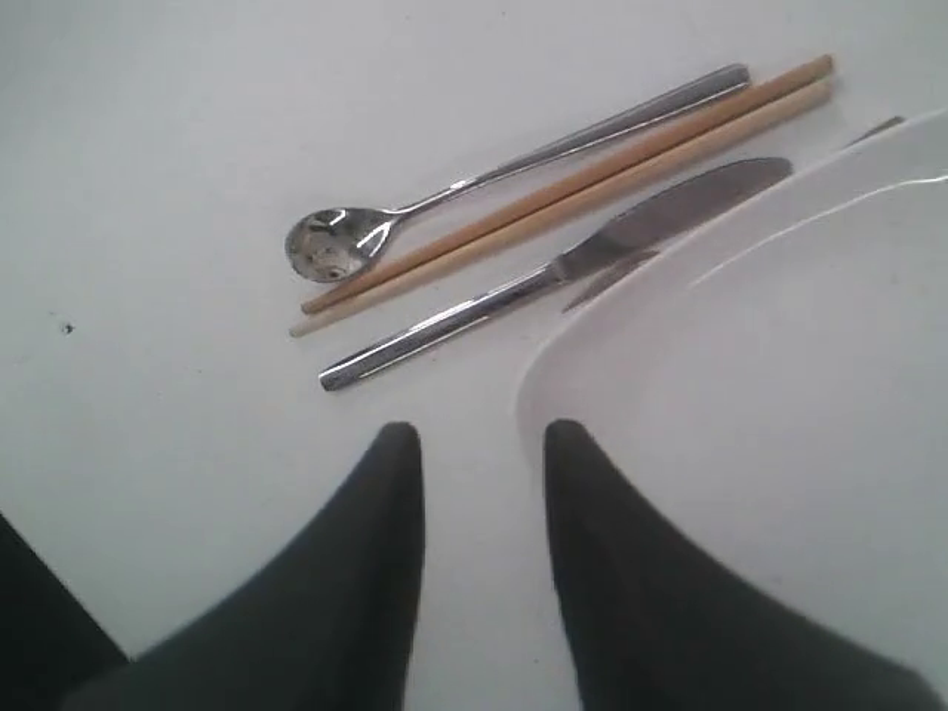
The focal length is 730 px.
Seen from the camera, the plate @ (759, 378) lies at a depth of 31 cm.
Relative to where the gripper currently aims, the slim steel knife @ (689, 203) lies 9 cm right and 1 cm up.
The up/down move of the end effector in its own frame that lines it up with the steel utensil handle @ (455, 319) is 3 cm down.
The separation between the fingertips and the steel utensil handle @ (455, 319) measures 19 cm.
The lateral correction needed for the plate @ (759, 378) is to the right.
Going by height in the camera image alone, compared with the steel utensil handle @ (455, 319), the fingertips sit lower.
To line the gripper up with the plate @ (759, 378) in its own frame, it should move 12 cm right and 5 cm down.
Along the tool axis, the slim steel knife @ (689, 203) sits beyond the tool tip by 20 cm.
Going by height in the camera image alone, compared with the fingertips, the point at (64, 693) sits lower.
